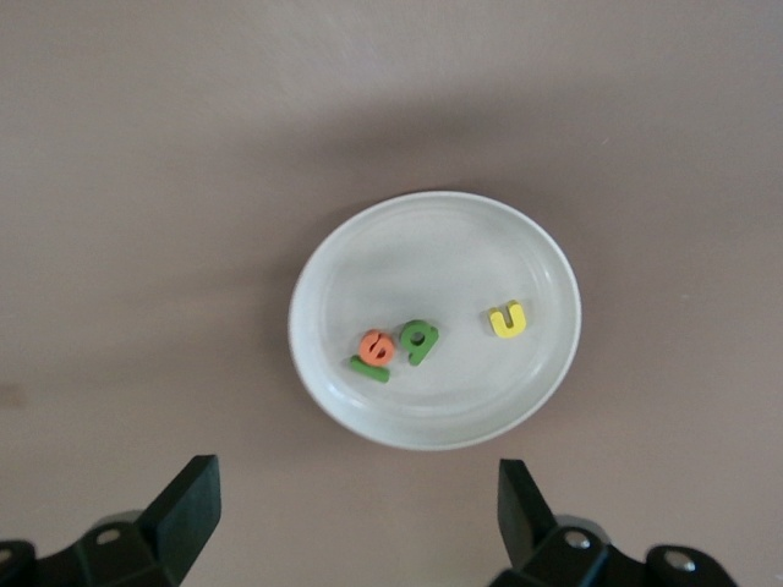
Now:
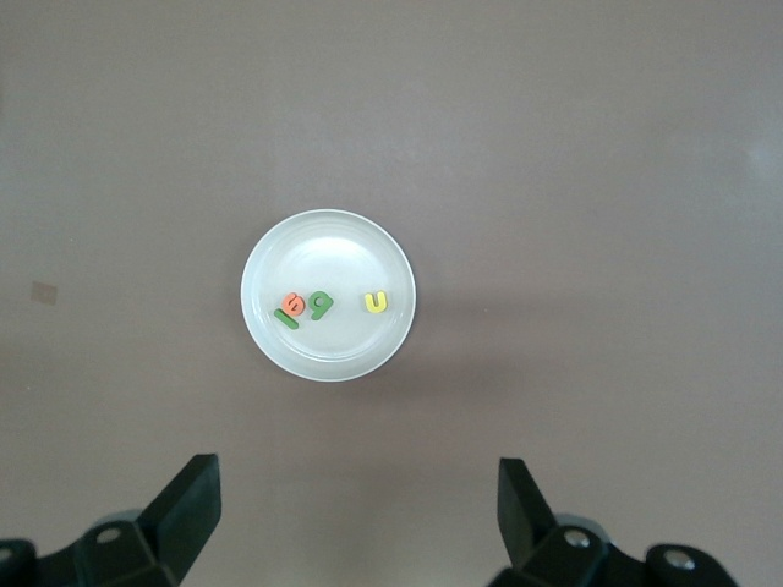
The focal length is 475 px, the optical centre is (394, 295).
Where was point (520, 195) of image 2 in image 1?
[761, 86]
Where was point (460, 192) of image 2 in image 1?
[644, 106]
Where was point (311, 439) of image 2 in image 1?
[433, 507]
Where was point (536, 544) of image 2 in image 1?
on the gripper
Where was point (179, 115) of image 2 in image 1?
[94, 63]
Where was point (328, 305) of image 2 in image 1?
[432, 339]
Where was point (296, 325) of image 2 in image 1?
[386, 377]
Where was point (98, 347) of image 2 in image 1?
[105, 447]
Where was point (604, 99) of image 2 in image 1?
out of view
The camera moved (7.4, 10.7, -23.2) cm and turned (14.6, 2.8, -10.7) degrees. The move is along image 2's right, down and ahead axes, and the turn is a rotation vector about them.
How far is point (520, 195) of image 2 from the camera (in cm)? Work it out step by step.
In image 1: (761, 86)
Lens distortion: small
Without the rotation = (761, 86) rotated by (-14.6, -2.8, 10.7) degrees = (725, 284)
Shift in x = 725 − 520 = 205 px
Pixels from centre = 725 − 394 = 331 px
Depth = (focal length × move right − pixels from centre × move ahead) ÷ shift = (475 × 7.4 − 331 × (-23.2)) ÷ 205 = (3515 − (-7679.2)) ÷ 205 = 11194.2 ÷ 205 = 54.6 cm
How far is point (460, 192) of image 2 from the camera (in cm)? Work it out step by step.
In image 1: (644, 106)
Lens distortion: small
Without the rotation = (644, 106) rotated by (-14.6, -2.8, 10.7) degrees = (621, 281)
Shift in x = 621 − 460 = 161 px
Pixels from centre = 621 − 394 = 227 px
Depth = (focal length × move right − pixels from centre × move ahead) ÷ shift = (475 × 7.4 − 227 × (-23.2)) ÷ 161 = (3515 − (-5266.4)) ÷ 161 = 8781.4 ÷ 161 = 54.5 cm
